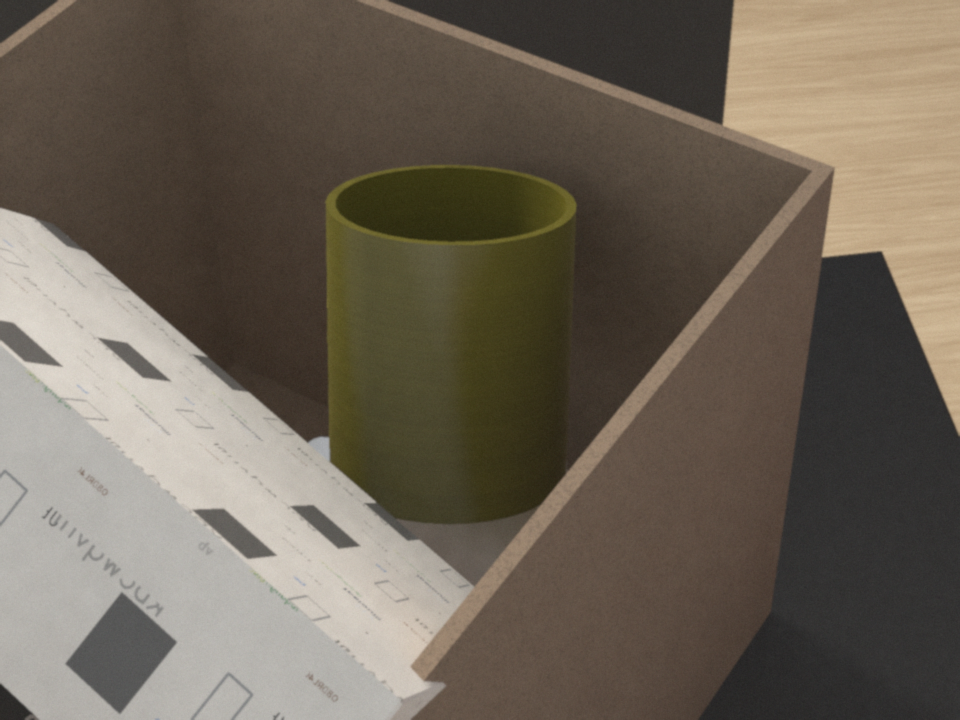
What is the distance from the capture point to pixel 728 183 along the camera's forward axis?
0.62m

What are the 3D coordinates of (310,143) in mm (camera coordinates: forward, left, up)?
(722, 62, 80)

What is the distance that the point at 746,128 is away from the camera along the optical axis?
2376 millimetres

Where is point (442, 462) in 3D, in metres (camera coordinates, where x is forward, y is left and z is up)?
(0.607, 0.012, -0.032)

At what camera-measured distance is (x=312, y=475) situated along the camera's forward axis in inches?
22.81

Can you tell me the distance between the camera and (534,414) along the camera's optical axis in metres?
0.61

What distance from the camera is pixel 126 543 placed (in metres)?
0.45

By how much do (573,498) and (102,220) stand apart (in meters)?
0.28

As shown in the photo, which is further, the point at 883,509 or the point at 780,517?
the point at 883,509

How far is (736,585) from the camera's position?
0.69 meters

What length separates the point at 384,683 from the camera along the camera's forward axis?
44.0 centimetres

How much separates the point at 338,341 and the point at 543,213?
0.266ft

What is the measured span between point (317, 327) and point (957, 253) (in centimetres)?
154.6

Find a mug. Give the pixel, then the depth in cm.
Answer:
[450, 339], 59.1 cm

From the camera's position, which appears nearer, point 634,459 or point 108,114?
point 634,459

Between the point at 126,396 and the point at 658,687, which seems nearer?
the point at 126,396

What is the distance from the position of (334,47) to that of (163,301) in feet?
0.49

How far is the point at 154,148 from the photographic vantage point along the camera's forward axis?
0.73 meters
